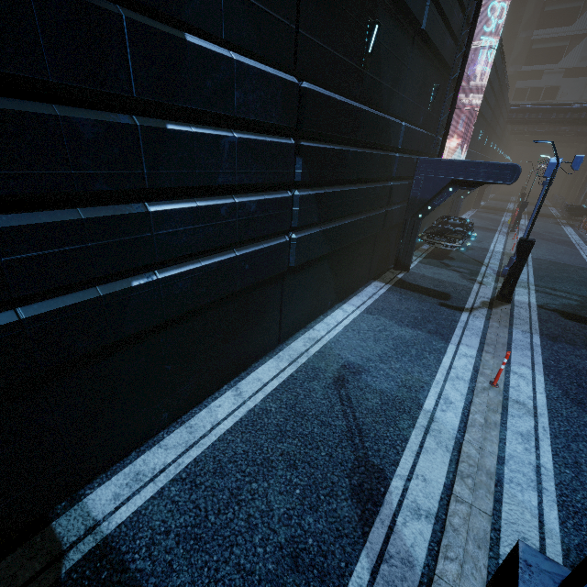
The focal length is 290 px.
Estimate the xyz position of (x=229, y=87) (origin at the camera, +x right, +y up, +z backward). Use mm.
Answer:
(-891, 2878, -4102)

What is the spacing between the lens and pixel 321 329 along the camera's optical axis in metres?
8.85

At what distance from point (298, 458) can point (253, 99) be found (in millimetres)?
5883

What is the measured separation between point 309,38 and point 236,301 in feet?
16.6

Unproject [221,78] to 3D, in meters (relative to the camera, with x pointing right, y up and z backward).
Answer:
(-0.97, 2.90, -3.96)

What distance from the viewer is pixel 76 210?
124 inches

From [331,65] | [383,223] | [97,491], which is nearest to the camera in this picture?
[97,491]

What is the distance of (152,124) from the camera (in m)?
3.45

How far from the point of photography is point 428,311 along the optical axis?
10.4 meters

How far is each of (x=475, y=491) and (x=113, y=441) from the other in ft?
19.1

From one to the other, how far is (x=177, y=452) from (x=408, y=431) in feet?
14.1

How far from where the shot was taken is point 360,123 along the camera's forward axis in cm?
741

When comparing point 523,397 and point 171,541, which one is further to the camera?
point 523,397

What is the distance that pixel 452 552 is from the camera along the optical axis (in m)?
3.96

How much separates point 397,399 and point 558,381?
14.8ft

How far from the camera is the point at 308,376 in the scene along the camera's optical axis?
6945 millimetres

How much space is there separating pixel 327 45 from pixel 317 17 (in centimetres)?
53

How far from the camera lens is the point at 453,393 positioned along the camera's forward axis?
266 inches

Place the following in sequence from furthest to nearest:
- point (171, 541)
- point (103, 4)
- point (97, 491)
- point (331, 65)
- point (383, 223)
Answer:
point (383, 223) > point (331, 65) > point (97, 491) > point (171, 541) > point (103, 4)

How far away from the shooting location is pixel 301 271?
766 centimetres

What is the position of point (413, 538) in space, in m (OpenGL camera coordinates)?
(1.67, -3.43, -4.10)

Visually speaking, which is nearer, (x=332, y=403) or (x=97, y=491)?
(x=97, y=491)

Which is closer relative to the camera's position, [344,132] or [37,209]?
[37,209]
